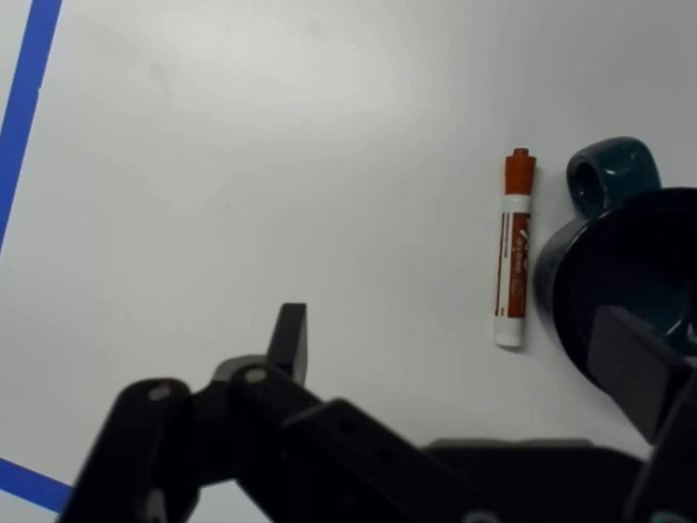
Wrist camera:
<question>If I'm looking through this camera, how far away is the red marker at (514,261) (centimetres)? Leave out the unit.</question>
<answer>32.6</answer>
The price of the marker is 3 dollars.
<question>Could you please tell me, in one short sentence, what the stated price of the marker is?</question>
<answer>The marker's price is 3 dollars.</answer>
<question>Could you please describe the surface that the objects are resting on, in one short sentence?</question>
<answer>The objects are on a smooth white surface with strips of blue tape.</answer>
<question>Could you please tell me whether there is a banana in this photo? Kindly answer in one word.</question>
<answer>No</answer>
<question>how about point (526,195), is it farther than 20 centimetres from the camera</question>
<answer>Yes</answer>
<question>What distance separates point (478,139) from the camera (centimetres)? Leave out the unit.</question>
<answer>33.7</answer>
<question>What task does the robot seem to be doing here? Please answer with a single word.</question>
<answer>Grasping</answer>
